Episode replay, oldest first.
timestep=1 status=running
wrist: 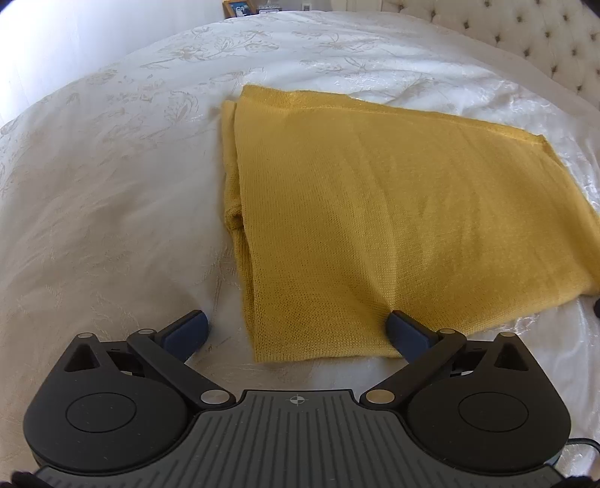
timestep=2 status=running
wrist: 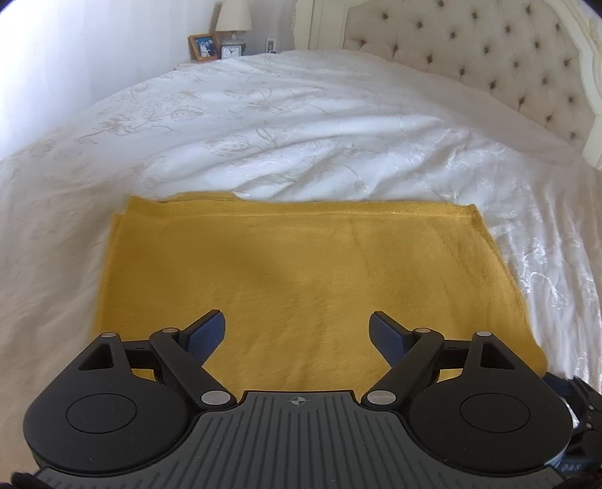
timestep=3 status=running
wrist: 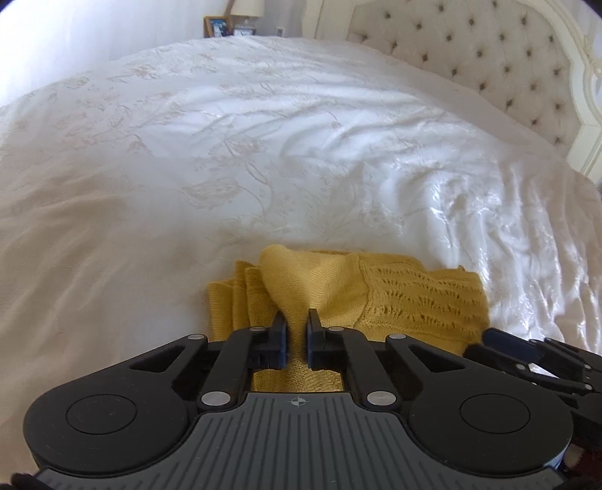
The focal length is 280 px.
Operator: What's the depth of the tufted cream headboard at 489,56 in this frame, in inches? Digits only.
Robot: 33.1
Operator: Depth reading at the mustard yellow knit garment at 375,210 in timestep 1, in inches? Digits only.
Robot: 6.5
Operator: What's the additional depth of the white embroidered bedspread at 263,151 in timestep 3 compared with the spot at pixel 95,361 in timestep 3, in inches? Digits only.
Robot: 7.5
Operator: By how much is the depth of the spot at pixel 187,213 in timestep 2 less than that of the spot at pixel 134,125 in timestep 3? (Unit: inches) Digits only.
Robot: 1.6
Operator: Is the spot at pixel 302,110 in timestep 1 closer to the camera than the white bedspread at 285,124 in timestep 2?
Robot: Yes.
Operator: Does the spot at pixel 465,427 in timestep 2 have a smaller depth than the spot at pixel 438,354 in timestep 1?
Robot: Yes.
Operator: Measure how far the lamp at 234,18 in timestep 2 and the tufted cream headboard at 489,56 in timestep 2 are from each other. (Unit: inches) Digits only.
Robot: 51.7
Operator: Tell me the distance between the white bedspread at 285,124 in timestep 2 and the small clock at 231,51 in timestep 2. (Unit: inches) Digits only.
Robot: 49.3
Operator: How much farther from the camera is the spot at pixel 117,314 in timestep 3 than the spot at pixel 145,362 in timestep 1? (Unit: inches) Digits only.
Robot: 3.3
